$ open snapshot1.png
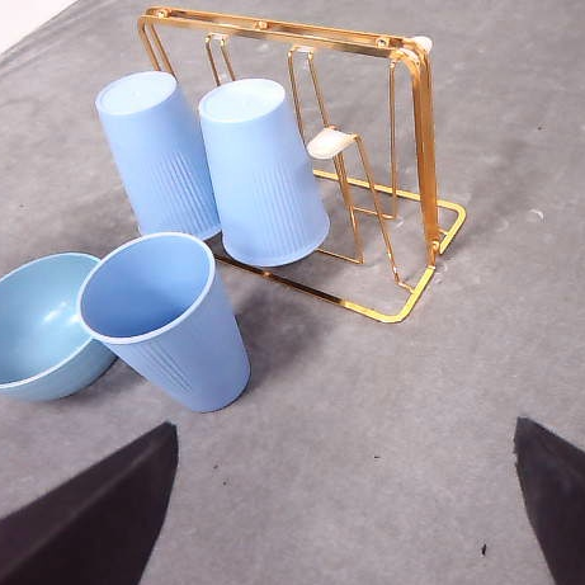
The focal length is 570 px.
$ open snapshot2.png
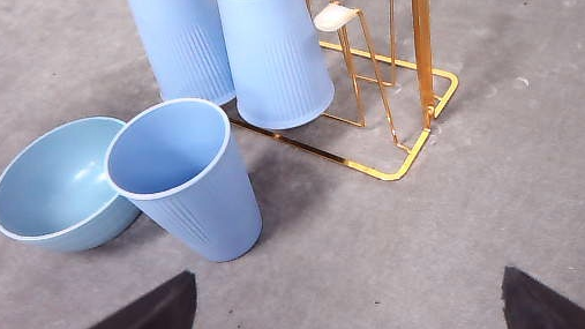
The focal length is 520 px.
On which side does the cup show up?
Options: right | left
left
